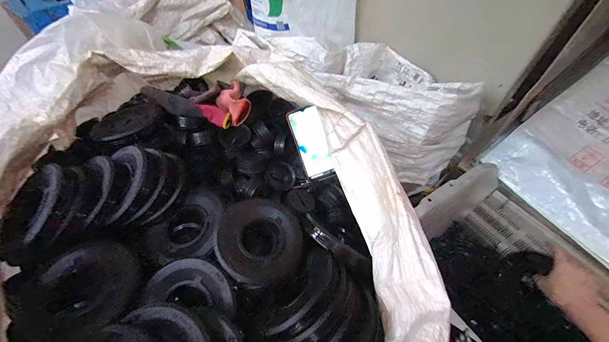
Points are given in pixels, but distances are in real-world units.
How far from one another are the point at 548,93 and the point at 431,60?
0.406 meters

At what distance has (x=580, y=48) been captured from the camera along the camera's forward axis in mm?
747

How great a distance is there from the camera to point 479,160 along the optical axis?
0.784 meters

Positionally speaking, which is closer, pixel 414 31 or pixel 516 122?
pixel 516 122

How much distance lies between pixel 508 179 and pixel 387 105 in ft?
1.424

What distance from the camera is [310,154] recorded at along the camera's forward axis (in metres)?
0.581

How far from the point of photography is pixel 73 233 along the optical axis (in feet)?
1.197

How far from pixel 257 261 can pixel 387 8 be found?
3.498ft

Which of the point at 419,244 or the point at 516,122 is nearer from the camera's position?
the point at 419,244

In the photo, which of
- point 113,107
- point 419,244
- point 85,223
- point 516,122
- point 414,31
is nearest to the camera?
point 419,244

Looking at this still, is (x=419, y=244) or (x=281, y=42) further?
(x=281, y=42)

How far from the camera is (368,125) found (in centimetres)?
41.2

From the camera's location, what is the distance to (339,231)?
0.501m

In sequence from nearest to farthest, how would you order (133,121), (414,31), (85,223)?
(85,223)
(133,121)
(414,31)

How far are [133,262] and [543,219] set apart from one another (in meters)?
0.935

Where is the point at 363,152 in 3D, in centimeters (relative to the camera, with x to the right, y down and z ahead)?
(9.7, -3.1, 43.1)

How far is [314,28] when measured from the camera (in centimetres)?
94.9

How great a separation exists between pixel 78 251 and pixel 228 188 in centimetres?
23.3

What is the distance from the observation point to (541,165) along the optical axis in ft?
2.369

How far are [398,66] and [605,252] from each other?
2.445ft

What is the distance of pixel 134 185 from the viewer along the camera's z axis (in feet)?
1.357

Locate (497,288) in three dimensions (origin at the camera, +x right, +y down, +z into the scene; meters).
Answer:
(0.580, 0.355, 0.784)

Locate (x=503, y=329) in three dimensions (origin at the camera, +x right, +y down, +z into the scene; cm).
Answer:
(56.6, 45.0, 74.0)
